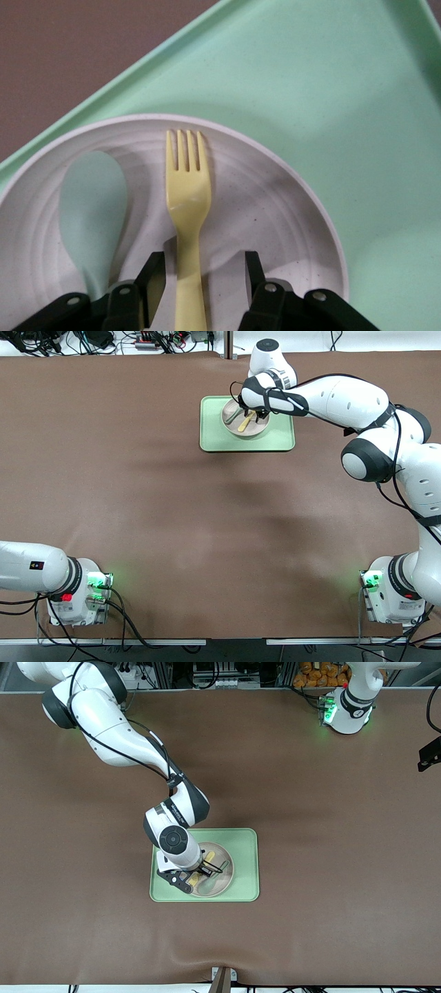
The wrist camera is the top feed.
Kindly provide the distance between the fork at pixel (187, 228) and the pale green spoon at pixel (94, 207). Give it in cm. 5.1 centimeters
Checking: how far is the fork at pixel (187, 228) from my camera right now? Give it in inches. 6.0 inches
